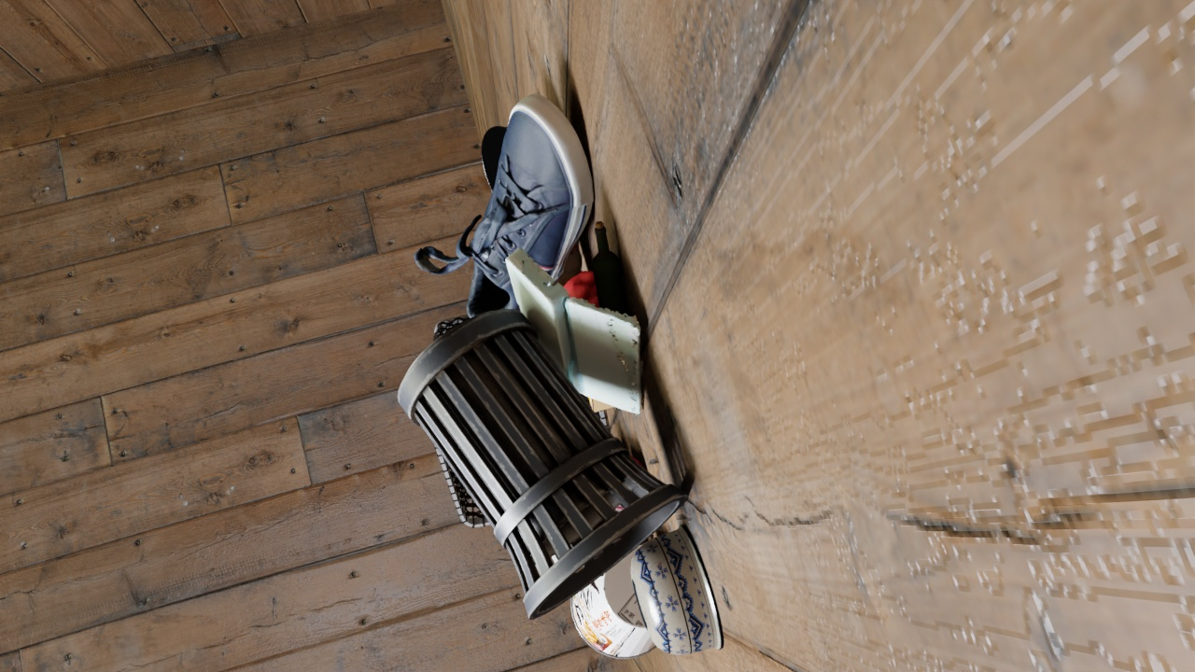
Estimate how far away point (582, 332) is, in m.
0.770
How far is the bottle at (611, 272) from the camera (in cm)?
75.5
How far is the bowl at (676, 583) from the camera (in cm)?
79.0
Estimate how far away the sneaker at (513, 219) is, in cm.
84.3
